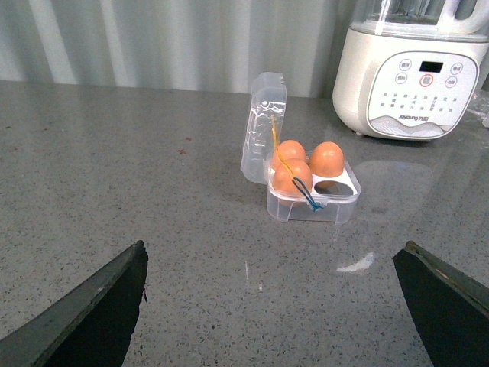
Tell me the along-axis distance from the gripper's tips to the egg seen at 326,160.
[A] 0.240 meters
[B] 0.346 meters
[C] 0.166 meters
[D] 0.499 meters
[A] 0.240 meters
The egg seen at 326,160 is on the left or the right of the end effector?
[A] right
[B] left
[A] right
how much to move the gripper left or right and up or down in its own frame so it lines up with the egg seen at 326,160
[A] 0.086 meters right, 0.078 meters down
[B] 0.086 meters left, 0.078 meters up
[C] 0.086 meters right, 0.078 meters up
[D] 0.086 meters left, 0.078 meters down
[A] 0.086 meters right, 0.078 meters down
